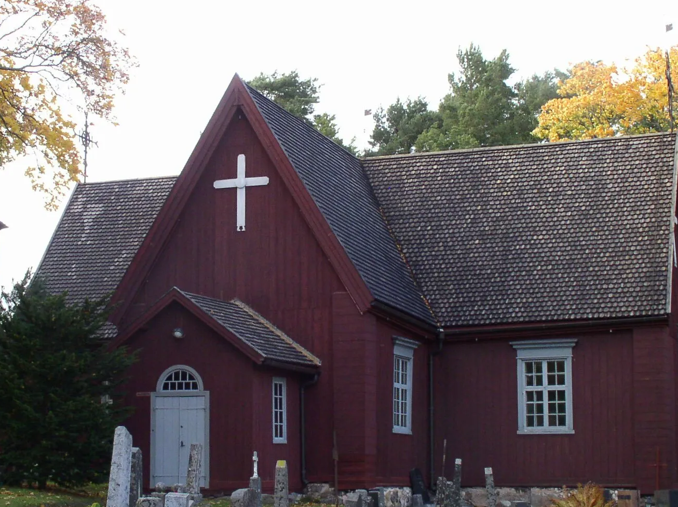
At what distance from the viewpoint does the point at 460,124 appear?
55.8 m

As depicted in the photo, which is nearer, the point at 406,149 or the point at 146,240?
the point at 146,240

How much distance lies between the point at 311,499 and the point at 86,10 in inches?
434

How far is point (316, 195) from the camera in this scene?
25.6 metres

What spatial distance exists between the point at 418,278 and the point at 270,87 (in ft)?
93.6

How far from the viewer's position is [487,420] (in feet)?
88.1

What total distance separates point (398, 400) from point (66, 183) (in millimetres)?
8904

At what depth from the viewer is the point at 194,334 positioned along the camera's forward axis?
24011mm

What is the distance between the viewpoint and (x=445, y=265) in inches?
1107

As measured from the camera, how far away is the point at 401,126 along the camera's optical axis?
195 feet

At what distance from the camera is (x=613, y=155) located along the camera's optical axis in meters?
29.0

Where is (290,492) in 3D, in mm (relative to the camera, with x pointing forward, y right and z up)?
(24366, -1019, -4999)

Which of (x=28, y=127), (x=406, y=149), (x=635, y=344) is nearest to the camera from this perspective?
(x=28, y=127)

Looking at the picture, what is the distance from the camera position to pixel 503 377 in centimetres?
2688

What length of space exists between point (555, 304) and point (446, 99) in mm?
35371

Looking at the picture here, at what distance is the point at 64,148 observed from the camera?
71.2 feet

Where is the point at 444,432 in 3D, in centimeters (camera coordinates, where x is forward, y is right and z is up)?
(2724, 245, -415)

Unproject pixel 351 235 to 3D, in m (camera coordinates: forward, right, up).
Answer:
(25.79, 0.27, 0.40)

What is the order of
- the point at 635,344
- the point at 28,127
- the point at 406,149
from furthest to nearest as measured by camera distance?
the point at 406,149, the point at 635,344, the point at 28,127

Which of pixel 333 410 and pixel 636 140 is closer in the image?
pixel 333 410

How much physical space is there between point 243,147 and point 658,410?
10.7 m

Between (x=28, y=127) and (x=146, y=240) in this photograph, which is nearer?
(x=28, y=127)

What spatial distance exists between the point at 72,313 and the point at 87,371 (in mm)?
1298
